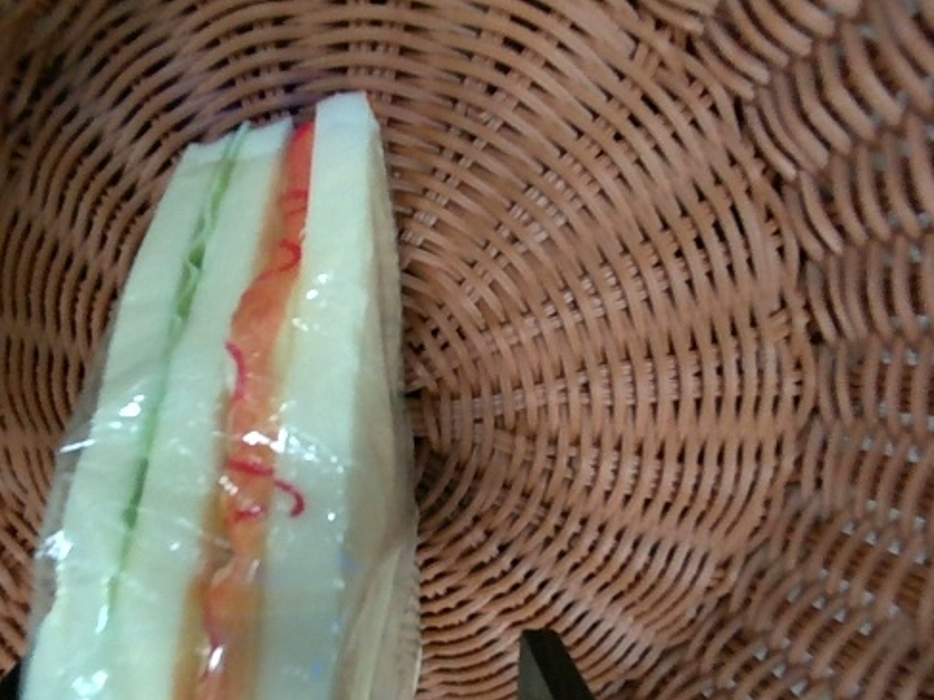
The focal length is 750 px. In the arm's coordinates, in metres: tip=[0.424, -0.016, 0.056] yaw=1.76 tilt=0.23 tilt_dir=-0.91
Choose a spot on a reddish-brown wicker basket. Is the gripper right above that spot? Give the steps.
Reddish-brown wicker basket: pixel (647, 342)
Spot straight below the gripper: (352, 571)
Offset right in the picture ≈ 0.071 m
Offset up in the picture ≈ 0.067 m
Picture right, in the arm's axes = (cos(yaw), sin(yaw)) = (cos(1.76), sin(1.76)) = (-0.188, 0.982)
Picture up, in the arm's axes = (-sin(yaw), cos(yaw)) = (-0.982, -0.188)
Move = offset right × picture right + offset up × picture up = 0.071 × (-0.188, 0.982) + 0.067 × (-0.982, -0.188) = (-0.079, 0.057) m
Target = tip + move = (0.424, -0.016) + (-0.079, 0.057) = (0.345, 0.041) m
Distance to move = √((-0.079)² + 0.057²) = 0.097 m
Lined up (within 0.02 m)? 0.097 ≥ 0.02, so no
